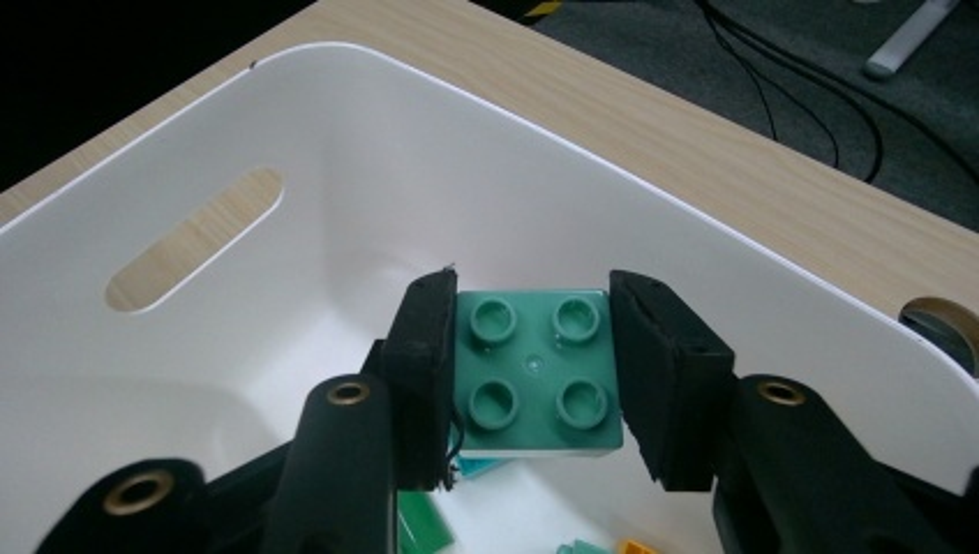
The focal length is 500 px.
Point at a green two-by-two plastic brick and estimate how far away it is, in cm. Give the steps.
Position in the image: (534, 352)
Endpoints: (536, 292), (539, 454)
Apparent span = sqrt((539 - 536)^2 + (454 - 292)^2) = 162 px
True span ≈ 3.2 cm
Distance from the camera = focal length * true span / apparent span = 500 * 3.2 / 162 = 9.9 cm
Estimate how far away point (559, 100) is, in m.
0.386
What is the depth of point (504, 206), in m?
0.210
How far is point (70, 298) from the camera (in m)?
0.176
